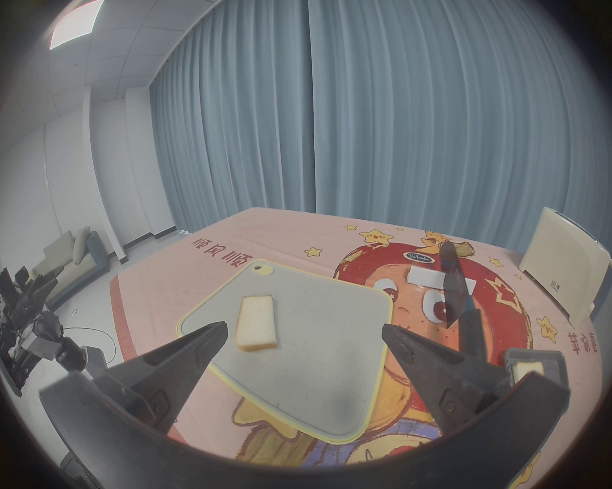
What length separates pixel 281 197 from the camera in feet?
3.938

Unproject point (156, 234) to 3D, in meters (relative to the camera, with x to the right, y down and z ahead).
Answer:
(-2.880, -0.190, 2.538)

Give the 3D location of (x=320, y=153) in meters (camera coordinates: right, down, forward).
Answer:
(0.088, -0.531, 0.891)

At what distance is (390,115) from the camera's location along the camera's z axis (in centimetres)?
63.4

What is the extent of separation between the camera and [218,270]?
1.002 feet

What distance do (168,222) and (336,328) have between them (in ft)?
12.295

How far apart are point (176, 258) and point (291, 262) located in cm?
30.1

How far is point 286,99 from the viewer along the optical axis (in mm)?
828

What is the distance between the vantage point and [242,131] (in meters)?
1.104

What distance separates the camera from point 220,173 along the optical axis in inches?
56.84

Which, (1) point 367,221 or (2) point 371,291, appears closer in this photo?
(2) point 371,291

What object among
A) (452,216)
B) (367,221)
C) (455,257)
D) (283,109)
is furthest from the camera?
(283,109)

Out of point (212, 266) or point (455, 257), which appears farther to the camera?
point (212, 266)

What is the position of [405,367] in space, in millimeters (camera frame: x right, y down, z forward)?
(53, 65, 67)

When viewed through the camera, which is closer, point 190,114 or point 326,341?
point 326,341

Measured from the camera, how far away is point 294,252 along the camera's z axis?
34.9 centimetres

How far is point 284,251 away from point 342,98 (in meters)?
0.926

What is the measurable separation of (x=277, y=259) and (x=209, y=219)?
1.977m

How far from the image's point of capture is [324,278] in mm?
268

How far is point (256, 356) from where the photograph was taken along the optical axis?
0.514ft

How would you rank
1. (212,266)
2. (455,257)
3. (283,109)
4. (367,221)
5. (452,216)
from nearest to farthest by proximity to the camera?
(455,257), (212,266), (367,221), (452,216), (283,109)

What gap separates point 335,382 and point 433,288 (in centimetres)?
21.1

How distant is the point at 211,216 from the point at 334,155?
162.8cm
